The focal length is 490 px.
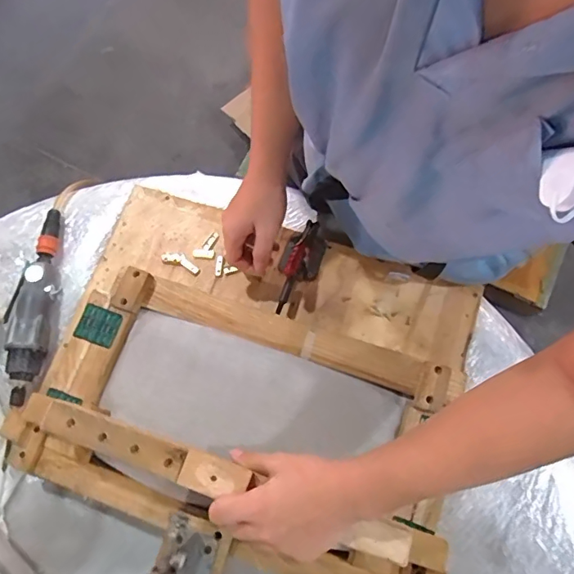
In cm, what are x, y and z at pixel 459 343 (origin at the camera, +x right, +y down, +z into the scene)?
(23.6, 7.7, 66.2)

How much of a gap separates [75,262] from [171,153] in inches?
57.73

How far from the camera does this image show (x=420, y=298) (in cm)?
68.4

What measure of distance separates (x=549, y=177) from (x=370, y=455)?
0.993 feet

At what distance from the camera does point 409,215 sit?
1.470 feet

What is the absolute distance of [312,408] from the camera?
1.938ft

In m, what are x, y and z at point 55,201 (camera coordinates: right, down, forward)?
(-0.364, -0.134, 0.763)

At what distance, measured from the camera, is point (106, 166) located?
1902 millimetres

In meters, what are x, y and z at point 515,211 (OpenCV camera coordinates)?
(0.152, -0.050, 0.323)

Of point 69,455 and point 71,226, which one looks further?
point 71,226

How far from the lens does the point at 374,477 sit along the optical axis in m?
0.435

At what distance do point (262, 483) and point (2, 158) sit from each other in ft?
5.412

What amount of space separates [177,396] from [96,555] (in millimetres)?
230

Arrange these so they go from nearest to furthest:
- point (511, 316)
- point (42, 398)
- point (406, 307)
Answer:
point (42, 398) → point (406, 307) → point (511, 316)

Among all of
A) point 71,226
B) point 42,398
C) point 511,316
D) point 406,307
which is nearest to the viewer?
point 42,398

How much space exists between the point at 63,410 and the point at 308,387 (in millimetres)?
278

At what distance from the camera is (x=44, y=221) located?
73.9cm

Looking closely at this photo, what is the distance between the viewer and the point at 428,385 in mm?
585

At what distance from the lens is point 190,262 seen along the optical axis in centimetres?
70.6

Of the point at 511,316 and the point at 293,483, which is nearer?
the point at 293,483

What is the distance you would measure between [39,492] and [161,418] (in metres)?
0.223

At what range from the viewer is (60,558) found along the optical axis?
2.016 ft

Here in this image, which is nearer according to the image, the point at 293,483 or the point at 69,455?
the point at 293,483
